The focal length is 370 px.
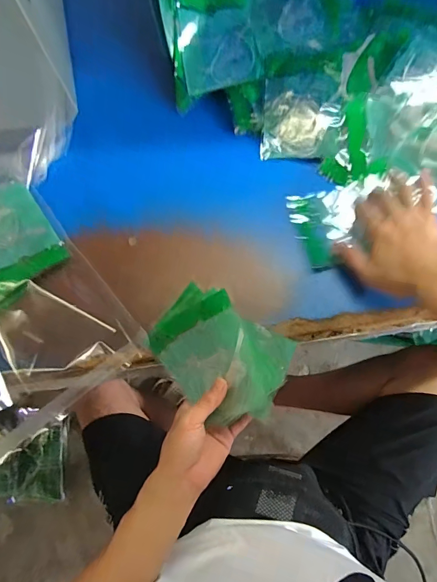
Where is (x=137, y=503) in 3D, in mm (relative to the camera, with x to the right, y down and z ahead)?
(-90, 240, 386)

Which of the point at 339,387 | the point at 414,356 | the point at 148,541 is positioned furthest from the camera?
the point at 339,387

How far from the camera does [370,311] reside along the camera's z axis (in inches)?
17.64

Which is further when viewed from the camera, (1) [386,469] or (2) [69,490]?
(2) [69,490]

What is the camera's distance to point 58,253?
20.63 inches

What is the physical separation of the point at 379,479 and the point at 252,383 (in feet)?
1.036

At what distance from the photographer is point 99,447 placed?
2.247 feet

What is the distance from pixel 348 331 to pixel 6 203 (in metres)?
0.474

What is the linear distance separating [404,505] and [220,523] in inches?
11.18

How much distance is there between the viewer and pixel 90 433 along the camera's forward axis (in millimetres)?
677

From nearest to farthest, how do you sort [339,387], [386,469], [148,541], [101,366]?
[148,541]
[101,366]
[386,469]
[339,387]

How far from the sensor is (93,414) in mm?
670

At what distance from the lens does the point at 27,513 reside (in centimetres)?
106.7

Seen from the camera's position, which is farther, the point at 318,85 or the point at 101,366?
the point at 318,85

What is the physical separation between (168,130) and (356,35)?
0.278 metres

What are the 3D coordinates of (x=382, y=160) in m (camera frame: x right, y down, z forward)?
(0.220, -0.162, 0.517)

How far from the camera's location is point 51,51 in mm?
549

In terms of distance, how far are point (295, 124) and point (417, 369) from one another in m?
0.405

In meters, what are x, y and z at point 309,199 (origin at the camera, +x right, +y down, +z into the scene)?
(0.122, -0.110, 0.513)

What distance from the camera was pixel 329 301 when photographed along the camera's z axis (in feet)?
1.528

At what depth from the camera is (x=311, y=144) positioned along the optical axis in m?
0.542

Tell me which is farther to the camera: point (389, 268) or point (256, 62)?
point (256, 62)

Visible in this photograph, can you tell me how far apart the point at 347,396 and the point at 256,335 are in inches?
13.06
